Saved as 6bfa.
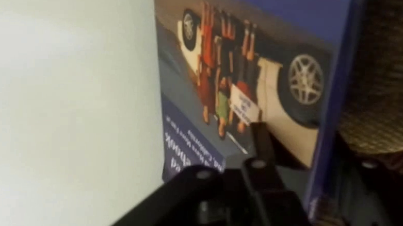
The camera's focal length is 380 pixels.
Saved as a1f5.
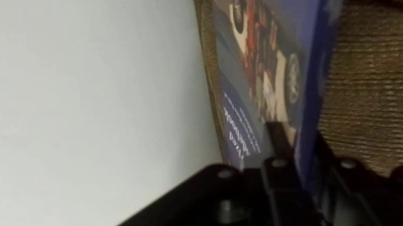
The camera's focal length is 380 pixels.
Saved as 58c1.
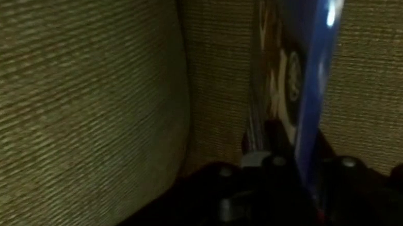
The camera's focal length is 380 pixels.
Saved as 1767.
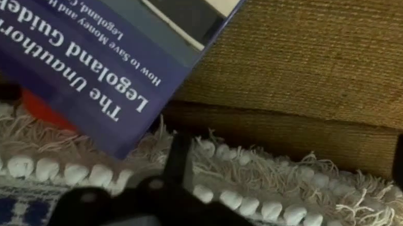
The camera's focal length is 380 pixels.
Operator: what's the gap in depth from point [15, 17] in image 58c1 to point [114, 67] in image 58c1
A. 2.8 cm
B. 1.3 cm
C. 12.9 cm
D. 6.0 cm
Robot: D.
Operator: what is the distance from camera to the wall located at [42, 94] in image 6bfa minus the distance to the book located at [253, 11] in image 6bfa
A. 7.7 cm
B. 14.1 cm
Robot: B.
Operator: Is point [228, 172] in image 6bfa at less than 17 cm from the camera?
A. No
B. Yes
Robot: B.
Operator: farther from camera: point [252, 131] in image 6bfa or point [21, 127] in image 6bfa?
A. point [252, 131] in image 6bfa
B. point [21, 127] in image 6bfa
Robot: B.
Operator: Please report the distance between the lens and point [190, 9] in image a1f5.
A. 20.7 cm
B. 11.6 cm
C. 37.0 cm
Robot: C.
